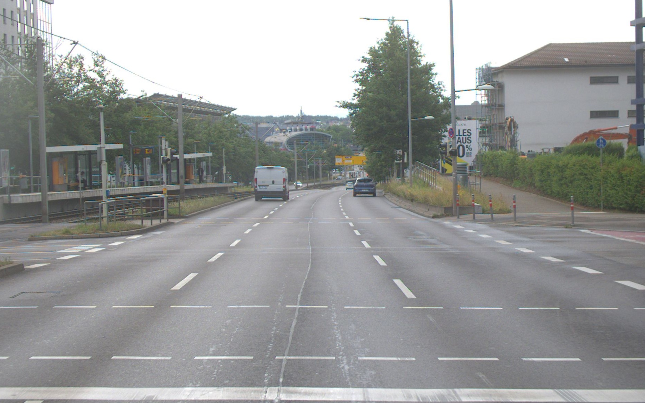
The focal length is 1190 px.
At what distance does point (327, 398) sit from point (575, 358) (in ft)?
9.93

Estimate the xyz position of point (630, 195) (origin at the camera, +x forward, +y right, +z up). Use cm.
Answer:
(4576, 1188, 25)

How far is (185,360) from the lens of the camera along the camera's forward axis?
1022cm

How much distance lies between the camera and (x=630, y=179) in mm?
45806

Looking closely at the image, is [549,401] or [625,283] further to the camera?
[625,283]

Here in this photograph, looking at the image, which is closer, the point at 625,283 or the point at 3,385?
the point at 3,385

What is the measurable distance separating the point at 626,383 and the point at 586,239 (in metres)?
21.9

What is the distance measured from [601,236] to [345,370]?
2372 centimetres

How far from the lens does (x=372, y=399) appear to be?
8.36 meters

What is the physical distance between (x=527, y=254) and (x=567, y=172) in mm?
32159

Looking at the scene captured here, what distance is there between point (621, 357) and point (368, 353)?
2.23 metres

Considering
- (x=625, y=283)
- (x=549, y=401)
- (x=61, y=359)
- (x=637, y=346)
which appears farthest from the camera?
(x=625, y=283)

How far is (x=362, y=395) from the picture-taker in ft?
27.7

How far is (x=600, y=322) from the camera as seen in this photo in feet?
42.3

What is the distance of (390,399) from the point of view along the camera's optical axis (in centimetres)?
834

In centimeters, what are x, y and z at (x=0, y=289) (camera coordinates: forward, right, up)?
(1676, -453, -123)

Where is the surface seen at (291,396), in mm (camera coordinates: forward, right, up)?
(8465, -217, -1378)

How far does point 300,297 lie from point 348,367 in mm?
5505

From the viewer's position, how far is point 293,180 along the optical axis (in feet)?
247

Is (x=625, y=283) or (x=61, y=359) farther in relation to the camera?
(x=625, y=283)

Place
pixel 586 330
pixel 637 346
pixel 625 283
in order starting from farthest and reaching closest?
pixel 625 283, pixel 586 330, pixel 637 346

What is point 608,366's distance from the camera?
9.88m

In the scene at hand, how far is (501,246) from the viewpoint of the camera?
27457mm
